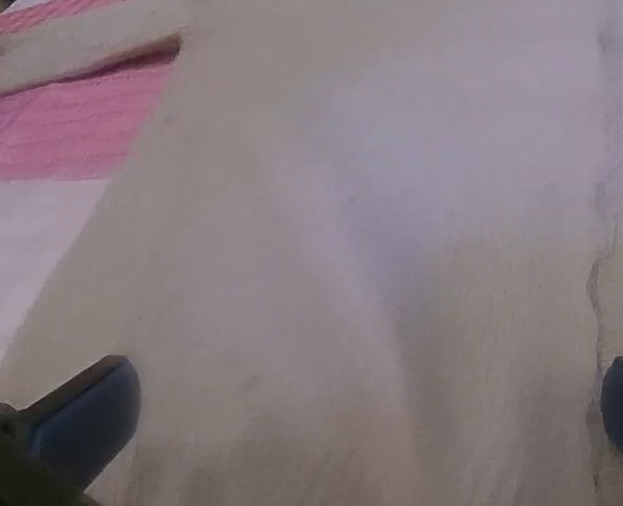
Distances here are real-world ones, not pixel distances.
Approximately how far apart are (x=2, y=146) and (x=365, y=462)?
1.078ft

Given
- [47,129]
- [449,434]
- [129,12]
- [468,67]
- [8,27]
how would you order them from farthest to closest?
[8,27] → [129,12] → [47,129] → [468,67] → [449,434]

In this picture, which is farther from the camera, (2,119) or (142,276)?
(2,119)

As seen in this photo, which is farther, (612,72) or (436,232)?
(612,72)

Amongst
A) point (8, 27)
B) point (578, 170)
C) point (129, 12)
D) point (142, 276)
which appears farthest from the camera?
point (8, 27)

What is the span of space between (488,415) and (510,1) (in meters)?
0.237

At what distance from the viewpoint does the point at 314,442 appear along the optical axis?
18.6cm

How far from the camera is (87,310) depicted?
0.260 m

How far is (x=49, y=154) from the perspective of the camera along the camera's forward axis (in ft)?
1.250

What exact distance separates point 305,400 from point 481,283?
0.061 meters

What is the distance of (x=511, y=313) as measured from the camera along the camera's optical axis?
7.71 inches

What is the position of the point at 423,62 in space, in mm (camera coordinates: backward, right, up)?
(-314, 50, 85)

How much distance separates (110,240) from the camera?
287 mm

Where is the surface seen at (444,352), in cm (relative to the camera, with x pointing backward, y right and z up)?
(-19.4, 3.6, -2.7)

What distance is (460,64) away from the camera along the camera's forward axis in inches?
11.99

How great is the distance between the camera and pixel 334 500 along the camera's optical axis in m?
0.171

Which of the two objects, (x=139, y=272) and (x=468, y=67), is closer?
(x=139, y=272)

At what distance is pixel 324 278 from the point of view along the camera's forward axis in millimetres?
231

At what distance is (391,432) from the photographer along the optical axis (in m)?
0.181

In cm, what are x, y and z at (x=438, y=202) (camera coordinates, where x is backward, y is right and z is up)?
(-24.0, 4.3, 1.7)

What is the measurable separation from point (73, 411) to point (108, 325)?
147mm

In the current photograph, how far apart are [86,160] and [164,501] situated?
224mm

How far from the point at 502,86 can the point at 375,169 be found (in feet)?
0.221
